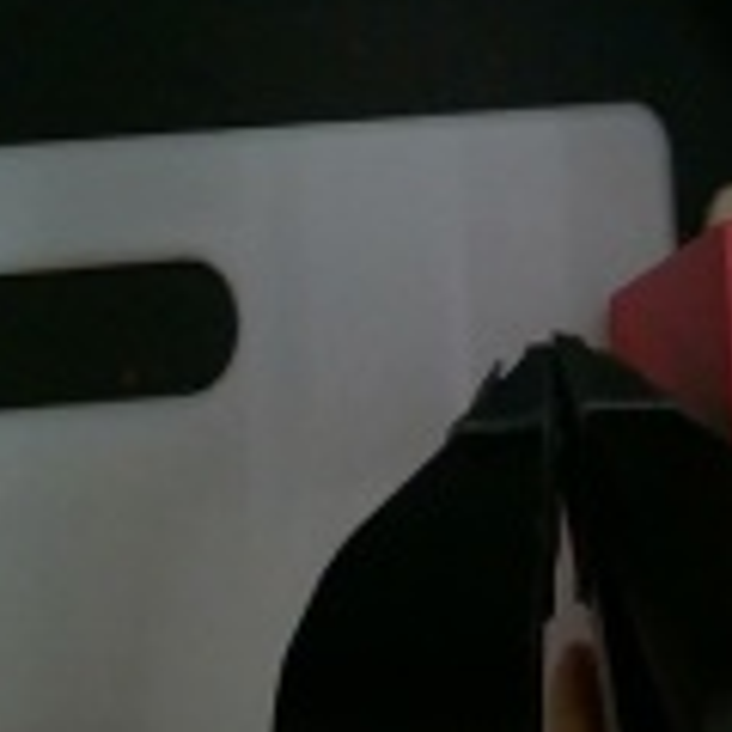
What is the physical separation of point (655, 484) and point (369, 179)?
0.144 meters

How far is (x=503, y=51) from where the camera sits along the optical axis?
0.751 feet

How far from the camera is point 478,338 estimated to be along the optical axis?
0.736 ft

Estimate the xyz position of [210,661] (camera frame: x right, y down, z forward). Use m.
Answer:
(-0.034, 0.050, 0.226)

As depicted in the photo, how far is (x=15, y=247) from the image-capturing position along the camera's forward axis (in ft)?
0.775

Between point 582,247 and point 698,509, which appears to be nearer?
point 698,509

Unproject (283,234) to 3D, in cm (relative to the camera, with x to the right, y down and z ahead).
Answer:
(-1.9, -2.4, 23.1)

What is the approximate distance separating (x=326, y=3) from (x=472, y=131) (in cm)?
4.3

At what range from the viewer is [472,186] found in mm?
227

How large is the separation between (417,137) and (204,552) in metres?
0.088

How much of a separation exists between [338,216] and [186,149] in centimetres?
3.9

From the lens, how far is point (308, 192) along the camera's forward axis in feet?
0.757

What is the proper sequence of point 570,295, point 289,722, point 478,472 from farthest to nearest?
point 570,295
point 478,472
point 289,722

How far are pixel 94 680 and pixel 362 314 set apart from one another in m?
0.086

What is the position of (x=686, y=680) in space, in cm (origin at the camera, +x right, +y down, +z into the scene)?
(2.5, 1.9, 7.4)

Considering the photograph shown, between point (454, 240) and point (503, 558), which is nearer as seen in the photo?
point (503, 558)

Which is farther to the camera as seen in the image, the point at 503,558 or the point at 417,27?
the point at 417,27

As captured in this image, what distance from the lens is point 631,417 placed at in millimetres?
110

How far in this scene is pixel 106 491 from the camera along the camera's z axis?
0.231 meters

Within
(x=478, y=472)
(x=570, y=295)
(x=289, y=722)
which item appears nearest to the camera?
(x=289, y=722)

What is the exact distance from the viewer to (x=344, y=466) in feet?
0.741

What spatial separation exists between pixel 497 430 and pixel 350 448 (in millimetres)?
116

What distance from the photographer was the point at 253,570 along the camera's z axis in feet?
0.743
